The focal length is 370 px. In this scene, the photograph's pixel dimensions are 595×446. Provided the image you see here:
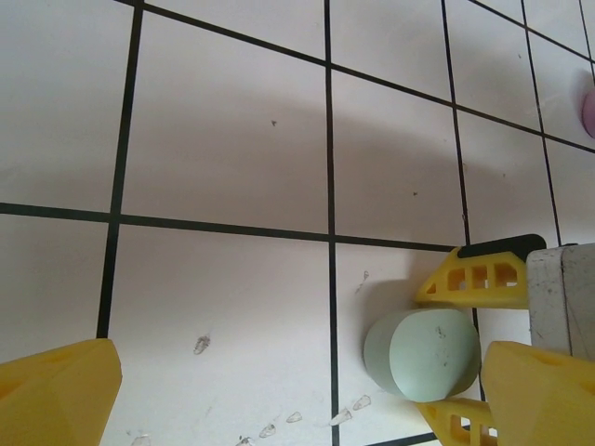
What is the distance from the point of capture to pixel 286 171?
0.183 metres

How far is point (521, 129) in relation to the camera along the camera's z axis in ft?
0.918

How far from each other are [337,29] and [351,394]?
0.660ft

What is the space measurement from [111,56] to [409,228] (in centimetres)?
17.1

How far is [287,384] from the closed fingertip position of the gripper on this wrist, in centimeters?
7.7

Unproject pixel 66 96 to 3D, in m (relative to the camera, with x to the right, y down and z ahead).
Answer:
(-0.091, -0.051, 0.145)

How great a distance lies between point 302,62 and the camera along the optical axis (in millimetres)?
200

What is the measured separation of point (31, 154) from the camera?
0.446 ft

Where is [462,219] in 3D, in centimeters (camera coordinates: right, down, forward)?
(10.5, -0.3, 23.2)

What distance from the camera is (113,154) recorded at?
149mm

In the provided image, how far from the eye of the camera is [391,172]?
0.213m

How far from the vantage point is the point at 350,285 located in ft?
0.611

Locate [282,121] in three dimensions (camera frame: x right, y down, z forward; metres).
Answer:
(-0.007, -0.053, 0.187)

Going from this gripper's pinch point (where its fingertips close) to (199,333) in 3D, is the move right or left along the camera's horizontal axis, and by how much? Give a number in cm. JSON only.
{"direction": "left", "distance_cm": 4.1}

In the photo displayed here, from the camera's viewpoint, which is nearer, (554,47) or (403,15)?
(403,15)

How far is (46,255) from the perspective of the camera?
0.132 metres

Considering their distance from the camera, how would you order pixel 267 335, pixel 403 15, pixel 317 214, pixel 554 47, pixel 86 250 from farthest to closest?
pixel 554 47 > pixel 403 15 > pixel 317 214 > pixel 267 335 > pixel 86 250

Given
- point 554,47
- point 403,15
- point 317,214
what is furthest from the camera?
point 554,47

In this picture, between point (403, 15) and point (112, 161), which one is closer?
point (112, 161)

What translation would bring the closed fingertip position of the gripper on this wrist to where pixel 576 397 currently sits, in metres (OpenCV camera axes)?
(0.050, -0.003, -0.028)

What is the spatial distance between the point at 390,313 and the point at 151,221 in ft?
0.407

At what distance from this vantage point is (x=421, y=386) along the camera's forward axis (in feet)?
0.540

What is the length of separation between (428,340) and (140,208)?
14.0 cm

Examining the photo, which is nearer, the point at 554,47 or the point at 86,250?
the point at 86,250

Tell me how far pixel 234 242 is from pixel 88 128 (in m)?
0.075

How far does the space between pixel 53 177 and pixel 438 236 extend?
19.6 cm

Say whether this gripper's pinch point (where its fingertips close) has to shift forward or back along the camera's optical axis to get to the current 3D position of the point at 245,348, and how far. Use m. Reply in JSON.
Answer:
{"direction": "forward", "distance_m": 0.063}
